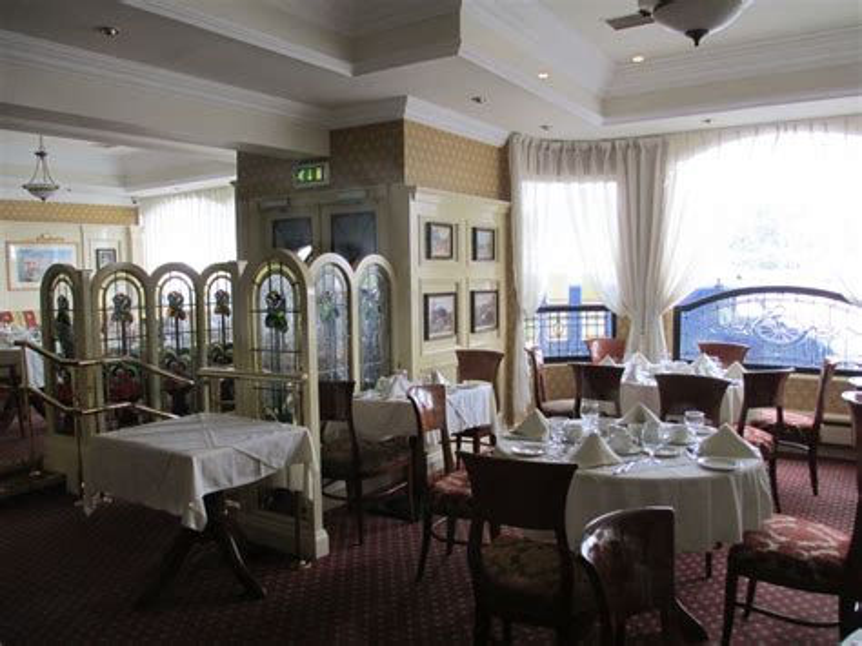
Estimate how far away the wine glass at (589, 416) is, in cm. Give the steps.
Edge pixels: (587, 398), (587, 434)
Physical span ≈ 19.3 cm
Apparent span = 434 − 398 = 36 px
Focal length ≈ 710 px
Depth = focal length × physical span / apparent span = 710 × 19.3 / 36 = 380.6 cm
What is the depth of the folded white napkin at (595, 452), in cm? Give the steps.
Edge pixels: (569, 458), (620, 458)
Physical span ≈ 23.2 cm
Apparent span = 620 − 569 = 51 px
Depth = focal length × physical span / apparent span = 710 × 23.2 / 51 = 323.0 cm
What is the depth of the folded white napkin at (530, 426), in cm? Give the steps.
Edge pixels: (510, 432), (549, 432)
Physical span ≈ 21.0 cm
Apparent span = 549 − 510 = 39 px
Depth = focal length × physical span / apparent span = 710 × 21.0 / 39 = 382.3 cm
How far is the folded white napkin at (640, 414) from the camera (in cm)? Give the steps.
Edge pixels: (620, 420), (660, 419)
Physical span ≈ 22.8 cm
Apparent span = √((660 − 620)² + (420 − 419)²) = 40 px
Depth = focal length × physical span / apparent span = 710 × 22.8 / 40 = 404.7 cm
